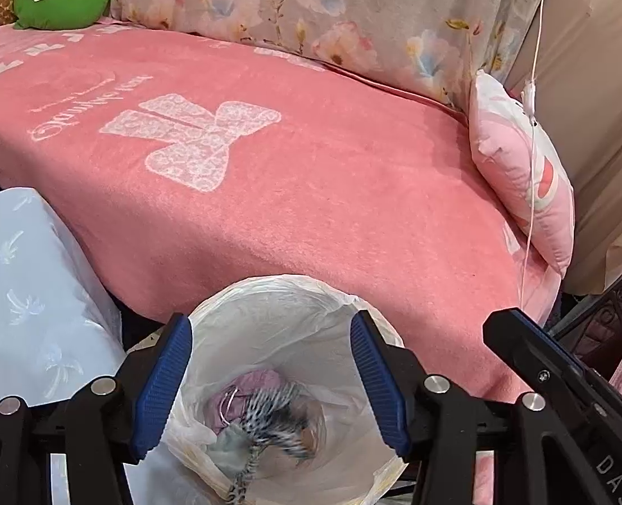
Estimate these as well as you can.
| the surface at 468,88 vs the lined waste bin at pixel 293,401 closest | The lined waste bin at pixel 293,401 |
| the pink blanket at pixel 243,177 distance to camera | 0.426 meters |
| depth to the surface at 260,462 | 0.398 meters |
| depth gap the surface at 190,57 vs the surface at 70,68 | 0.146 meters |
